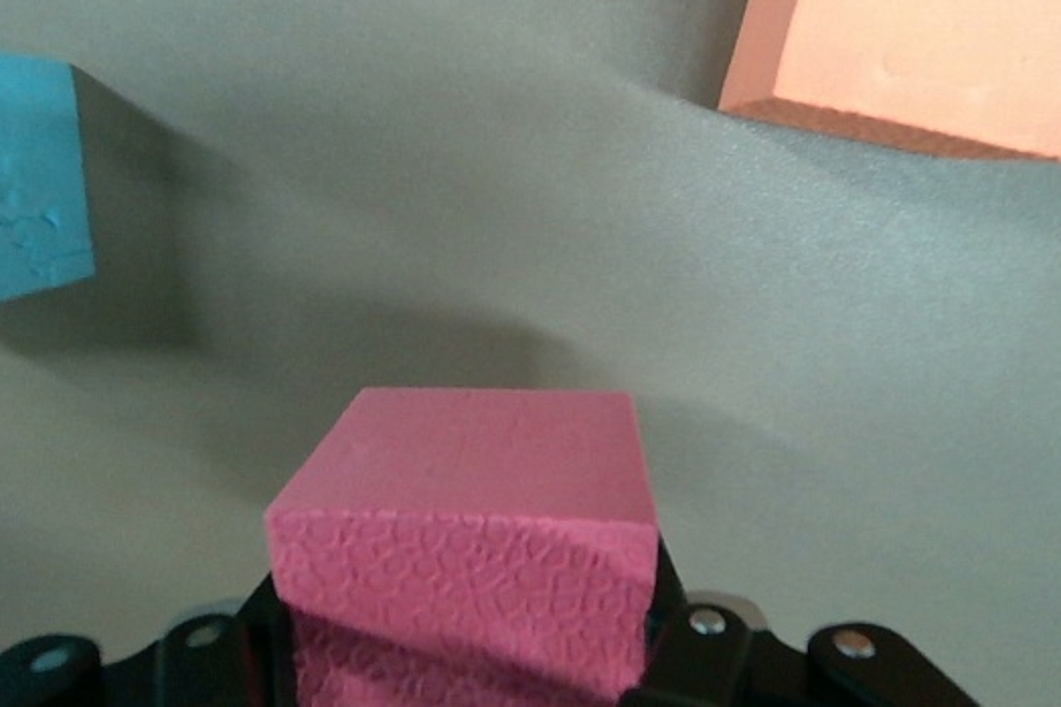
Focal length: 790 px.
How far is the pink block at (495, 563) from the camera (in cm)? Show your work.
Actual span ~ 5.8 cm
Opposite edges: (273, 560), (654, 566)
Span in the image = sqrt((654 - 273)**2 + (566 - 560)**2) = 381 px
Distance from the camera = focal length * actual span / span in the image = 790 * 5.8 / 381 = 12.0 cm
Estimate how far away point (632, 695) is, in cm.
9.0
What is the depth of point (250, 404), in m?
0.221
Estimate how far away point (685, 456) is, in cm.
21.5
